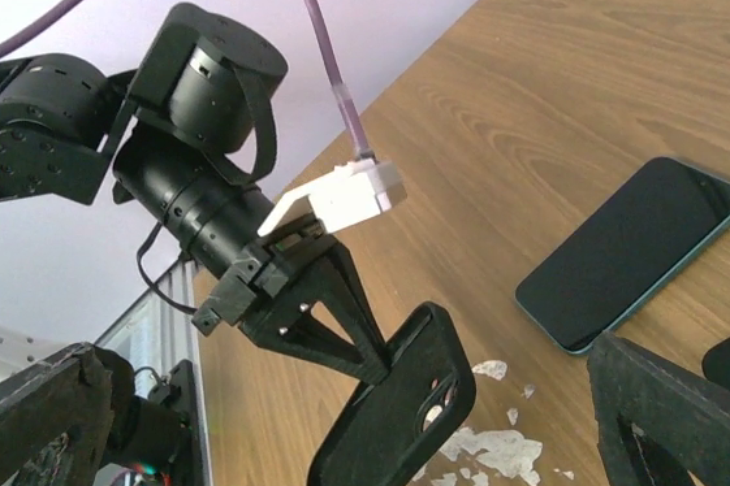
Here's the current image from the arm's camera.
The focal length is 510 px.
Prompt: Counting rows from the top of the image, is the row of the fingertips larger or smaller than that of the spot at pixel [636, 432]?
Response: Smaller

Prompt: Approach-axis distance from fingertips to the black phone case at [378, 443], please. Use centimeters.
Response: 10.6

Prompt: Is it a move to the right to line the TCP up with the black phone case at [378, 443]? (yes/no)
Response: Yes

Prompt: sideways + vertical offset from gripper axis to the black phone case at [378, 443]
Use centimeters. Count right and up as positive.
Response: 1.6, -15.8

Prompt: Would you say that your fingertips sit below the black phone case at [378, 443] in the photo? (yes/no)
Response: No

